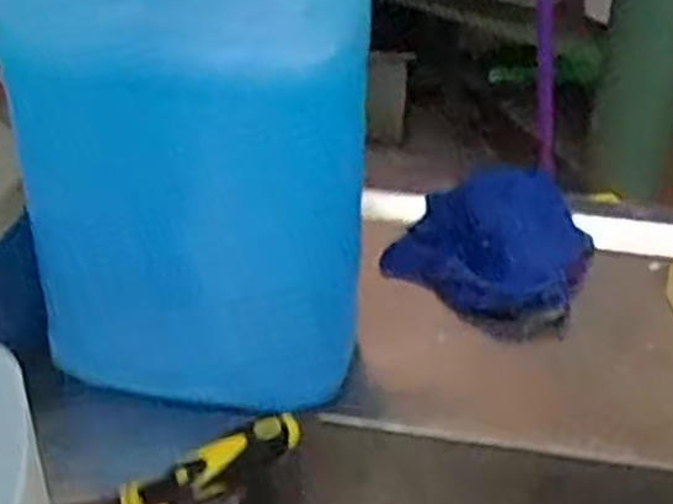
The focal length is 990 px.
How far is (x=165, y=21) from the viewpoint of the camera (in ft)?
1.620

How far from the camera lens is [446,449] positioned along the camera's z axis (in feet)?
2.027

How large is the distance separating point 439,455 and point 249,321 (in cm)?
14.6

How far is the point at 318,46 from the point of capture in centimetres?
50.2

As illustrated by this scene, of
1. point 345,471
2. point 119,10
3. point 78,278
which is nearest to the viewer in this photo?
point 119,10

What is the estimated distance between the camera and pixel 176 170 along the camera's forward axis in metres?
0.545

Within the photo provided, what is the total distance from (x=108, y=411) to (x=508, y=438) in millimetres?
249

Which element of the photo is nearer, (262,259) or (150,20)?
(150,20)

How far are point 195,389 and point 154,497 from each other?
3.53 inches

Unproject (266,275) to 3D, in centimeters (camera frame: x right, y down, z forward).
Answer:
(-4.3, 1.5, 60.3)

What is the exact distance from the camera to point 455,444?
61.5 cm

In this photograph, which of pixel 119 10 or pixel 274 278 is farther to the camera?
pixel 274 278

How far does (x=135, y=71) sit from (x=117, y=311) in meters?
0.159

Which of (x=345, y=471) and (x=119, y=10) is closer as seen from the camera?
(x=119, y=10)

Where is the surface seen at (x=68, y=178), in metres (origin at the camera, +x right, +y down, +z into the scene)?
(-0.146, -0.040, 0.538)

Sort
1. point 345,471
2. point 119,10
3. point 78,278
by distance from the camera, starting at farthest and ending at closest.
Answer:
1. point 345,471
2. point 78,278
3. point 119,10

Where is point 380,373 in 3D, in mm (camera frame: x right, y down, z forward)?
(29, 79, 647)

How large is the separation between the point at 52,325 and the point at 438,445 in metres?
0.247

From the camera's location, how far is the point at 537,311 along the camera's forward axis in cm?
68.7

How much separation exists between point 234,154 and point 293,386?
169mm

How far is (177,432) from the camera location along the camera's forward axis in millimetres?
628

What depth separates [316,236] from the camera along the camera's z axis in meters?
0.596

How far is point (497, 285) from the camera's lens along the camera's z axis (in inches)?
27.58
